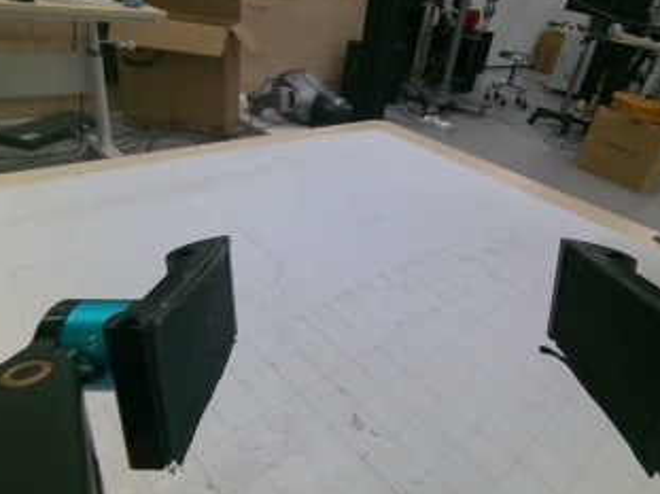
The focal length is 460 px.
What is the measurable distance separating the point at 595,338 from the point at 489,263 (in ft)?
0.989

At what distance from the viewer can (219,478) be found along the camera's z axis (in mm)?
197

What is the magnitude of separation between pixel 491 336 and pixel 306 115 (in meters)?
2.364

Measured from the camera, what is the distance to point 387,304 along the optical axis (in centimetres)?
31.3

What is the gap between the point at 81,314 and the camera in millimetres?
77

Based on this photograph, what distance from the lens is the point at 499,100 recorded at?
151.53 inches

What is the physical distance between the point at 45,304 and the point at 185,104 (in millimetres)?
2184

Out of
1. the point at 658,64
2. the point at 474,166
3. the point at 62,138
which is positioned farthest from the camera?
the point at 658,64

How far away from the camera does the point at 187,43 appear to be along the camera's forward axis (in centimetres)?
207.3

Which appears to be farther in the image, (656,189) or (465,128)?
(465,128)

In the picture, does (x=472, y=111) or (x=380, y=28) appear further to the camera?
(x=472, y=111)

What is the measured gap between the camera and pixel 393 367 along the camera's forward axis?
0.264 m

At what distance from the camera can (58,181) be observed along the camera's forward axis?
405 millimetres

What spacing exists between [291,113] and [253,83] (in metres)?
0.524

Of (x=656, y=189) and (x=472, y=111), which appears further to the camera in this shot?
(x=472, y=111)

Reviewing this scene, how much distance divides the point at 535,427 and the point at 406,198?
0.895 feet

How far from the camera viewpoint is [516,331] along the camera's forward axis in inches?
11.98

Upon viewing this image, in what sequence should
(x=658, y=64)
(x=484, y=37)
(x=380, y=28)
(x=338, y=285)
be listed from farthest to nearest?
(x=484, y=37) > (x=658, y=64) > (x=380, y=28) > (x=338, y=285)

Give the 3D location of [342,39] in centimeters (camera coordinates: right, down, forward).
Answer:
(9.3, -146.8, 323.1)

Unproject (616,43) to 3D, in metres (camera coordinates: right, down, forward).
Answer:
(1.932, -1.374, 2.993)

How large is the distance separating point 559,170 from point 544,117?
114.1cm

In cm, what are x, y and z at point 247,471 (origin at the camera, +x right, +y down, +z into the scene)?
(-3.5, 9.7, 20.1)

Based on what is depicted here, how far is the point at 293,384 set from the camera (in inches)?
9.64
